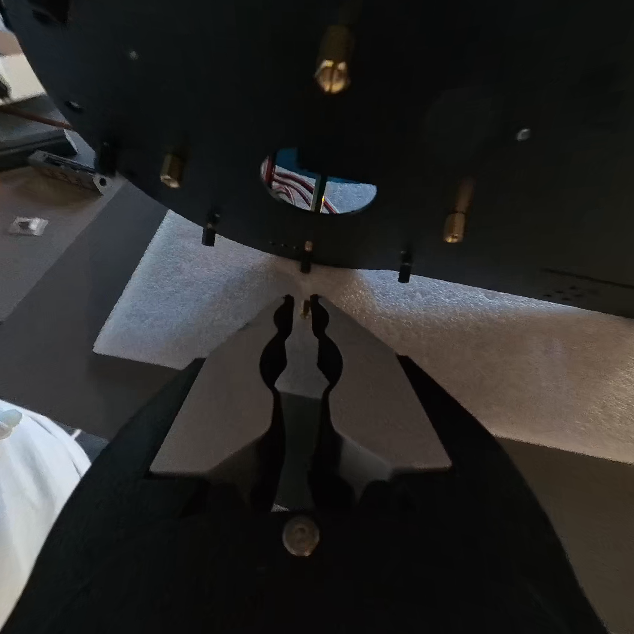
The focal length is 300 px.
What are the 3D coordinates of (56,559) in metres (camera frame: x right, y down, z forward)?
(-0.044, 0.041, 0.048)

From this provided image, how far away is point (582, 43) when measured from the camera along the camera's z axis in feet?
0.174

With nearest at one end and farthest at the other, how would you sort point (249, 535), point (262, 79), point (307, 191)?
point (249, 535) < point (262, 79) < point (307, 191)

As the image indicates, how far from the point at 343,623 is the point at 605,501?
0.530 feet

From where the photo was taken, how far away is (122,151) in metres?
0.103

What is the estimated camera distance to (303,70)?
6.6 centimetres

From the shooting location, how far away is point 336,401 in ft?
0.261

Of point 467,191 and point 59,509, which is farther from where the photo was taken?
point 59,509

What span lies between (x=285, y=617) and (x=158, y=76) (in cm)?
10.8

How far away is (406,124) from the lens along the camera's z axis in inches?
2.95

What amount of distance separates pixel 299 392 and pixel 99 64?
13.0 cm

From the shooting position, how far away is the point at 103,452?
0.065m

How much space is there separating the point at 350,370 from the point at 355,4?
78 mm

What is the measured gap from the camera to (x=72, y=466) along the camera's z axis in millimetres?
260

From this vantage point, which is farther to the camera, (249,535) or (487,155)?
(487,155)

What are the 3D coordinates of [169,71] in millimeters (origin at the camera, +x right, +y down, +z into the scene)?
(-34, -56, 70)

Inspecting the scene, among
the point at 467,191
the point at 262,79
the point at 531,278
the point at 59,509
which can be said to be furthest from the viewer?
the point at 59,509

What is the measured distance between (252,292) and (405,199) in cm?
9.7

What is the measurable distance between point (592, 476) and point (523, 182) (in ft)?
0.460

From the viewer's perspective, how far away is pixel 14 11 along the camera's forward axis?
0.062 metres

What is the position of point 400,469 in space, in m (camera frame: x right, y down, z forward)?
(0.018, 0.032, 0.064)

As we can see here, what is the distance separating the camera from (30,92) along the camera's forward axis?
745 millimetres

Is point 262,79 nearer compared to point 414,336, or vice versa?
point 262,79
